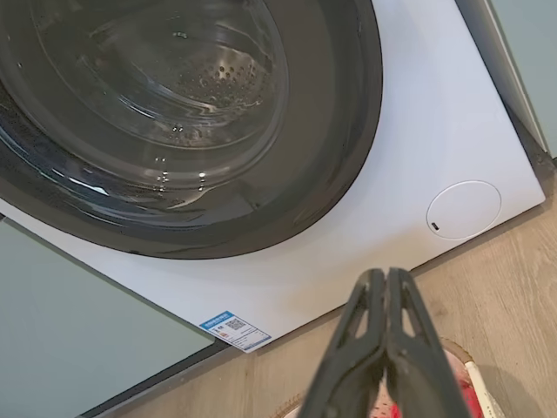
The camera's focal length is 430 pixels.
### Given pixel (x=486, y=334) and pixel (x=364, y=3), return the one closer to the camera.
pixel (x=364, y=3)

### Give me the range from the camera to pixel (x=453, y=129). Answer in m. Number only.
0.509

### Looking from the camera, how much further away is pixel (x=286, y=306) than pixel (x=305, y=136)? Answer in m. Number only.
0.235

### I'd like the distance from the camera to pixel (x=253, y=39). Answer in m. Number only.
0.470

### Report the depth value at pixel (x=224, y=306). Answer in m. Number only.
0.752

